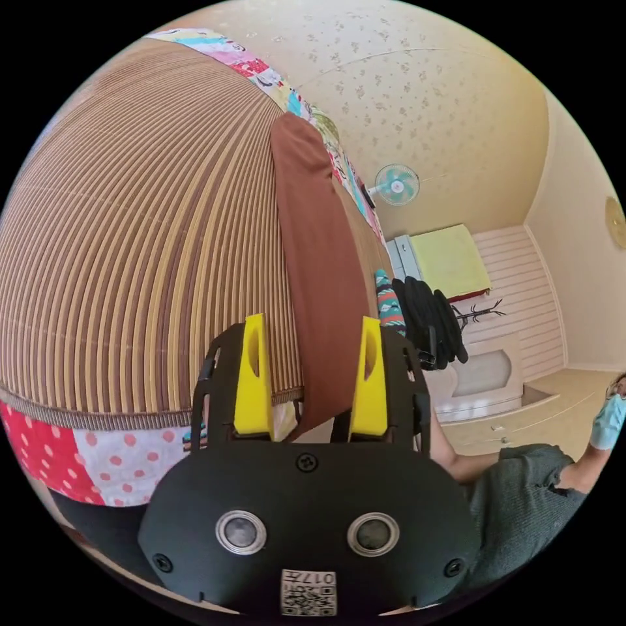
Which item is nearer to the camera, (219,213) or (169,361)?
(169,361)

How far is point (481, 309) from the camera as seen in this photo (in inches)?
67.37

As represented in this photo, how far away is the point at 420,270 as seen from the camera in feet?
6.47

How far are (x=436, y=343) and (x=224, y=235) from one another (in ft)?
2.44

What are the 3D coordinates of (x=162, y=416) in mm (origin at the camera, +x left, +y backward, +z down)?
(106, -89, 67)

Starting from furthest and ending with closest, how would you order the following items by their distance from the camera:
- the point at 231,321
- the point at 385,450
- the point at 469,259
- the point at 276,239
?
the point at 469,259, the point at 276,239, the point at 231,321, the point at 385,450

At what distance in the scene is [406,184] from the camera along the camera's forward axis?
108.0cm

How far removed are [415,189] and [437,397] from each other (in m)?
2.36

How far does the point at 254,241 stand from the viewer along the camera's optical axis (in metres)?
0.20

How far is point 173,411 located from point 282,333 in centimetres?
14.3

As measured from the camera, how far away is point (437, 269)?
1.88m

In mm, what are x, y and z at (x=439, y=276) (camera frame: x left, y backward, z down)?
(-1461, -1866, -509)

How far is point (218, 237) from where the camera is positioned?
6.29 inches

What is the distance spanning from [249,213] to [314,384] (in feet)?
0.80

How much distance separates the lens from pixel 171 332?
0.361 ft

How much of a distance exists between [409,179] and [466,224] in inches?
56.48

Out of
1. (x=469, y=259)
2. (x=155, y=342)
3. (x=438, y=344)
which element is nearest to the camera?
(x=155, y=342)

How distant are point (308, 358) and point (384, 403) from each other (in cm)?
18.3

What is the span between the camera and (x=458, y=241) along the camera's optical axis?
174.0cm

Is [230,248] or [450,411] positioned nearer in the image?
[230,248]

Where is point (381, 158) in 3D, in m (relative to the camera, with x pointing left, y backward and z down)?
(-0.547, -1.135, -1.351)

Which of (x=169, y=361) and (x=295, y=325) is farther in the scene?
(x=295, y=325)

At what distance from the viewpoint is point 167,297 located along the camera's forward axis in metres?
0.11
